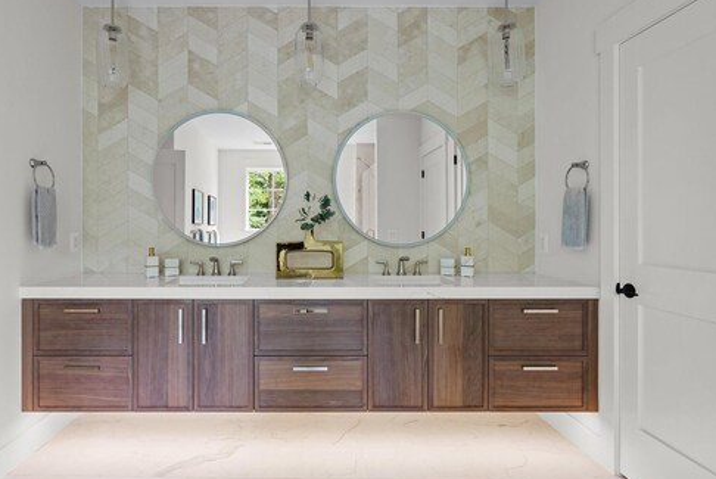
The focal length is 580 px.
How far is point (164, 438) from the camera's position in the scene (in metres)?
3.05

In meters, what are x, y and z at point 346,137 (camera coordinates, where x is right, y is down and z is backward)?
(-0.07, -0.61, -3.46)

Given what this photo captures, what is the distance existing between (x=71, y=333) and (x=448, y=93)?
2460 millimetres

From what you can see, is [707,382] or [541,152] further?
[541,152]

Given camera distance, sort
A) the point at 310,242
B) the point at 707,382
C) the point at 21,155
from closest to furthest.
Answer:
the point at 707,382 → the point at 21,155 → the point at 310,242

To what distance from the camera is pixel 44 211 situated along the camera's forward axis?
2.76 meters

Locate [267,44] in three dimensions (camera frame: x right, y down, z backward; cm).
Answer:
(-54, -116, -341)

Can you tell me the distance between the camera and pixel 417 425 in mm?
3332

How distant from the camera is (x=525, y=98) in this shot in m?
3.53

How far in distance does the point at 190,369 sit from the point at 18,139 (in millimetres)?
1376

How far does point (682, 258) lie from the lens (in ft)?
7.44

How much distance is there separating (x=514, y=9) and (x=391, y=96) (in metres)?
0.91

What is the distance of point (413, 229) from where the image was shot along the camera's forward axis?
3.47 m

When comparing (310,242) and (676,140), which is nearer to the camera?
(676,140)

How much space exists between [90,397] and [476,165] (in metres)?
2.46

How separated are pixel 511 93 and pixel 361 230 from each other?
1.23 m

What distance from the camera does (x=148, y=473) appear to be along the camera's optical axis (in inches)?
104

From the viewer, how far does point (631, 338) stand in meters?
2.60

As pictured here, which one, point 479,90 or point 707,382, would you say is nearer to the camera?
point 707,382

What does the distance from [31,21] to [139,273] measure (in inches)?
57.7

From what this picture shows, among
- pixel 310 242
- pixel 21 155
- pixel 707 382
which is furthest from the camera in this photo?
pixel 310 242

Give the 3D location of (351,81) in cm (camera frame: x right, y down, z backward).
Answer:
(-4, -95, -346)

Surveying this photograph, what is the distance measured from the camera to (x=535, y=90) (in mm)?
3533
